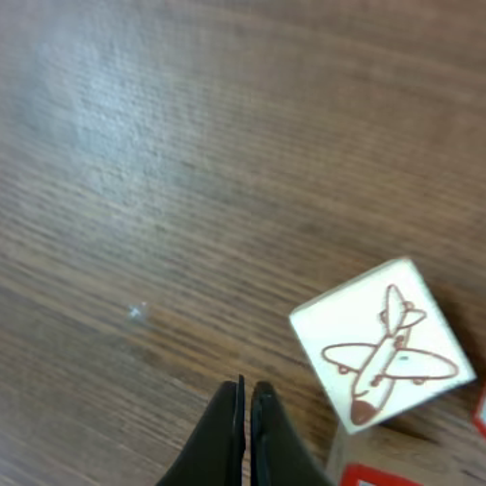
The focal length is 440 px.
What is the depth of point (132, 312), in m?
0.138
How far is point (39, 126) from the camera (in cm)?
14.8
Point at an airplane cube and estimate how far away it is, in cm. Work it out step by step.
Pixel: (380, 343)
Endpoints: (348, 282), (412, 407)
Apparent size = sqrt((412 - 348)^2 + (407 - 282)^2) = 140 px
Actual size ≈ 3.0 cm
Distance from the camera = focal length * actual size / apparent size = 440 * 3.0 / 140 = 9.4 cm
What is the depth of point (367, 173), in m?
0.127
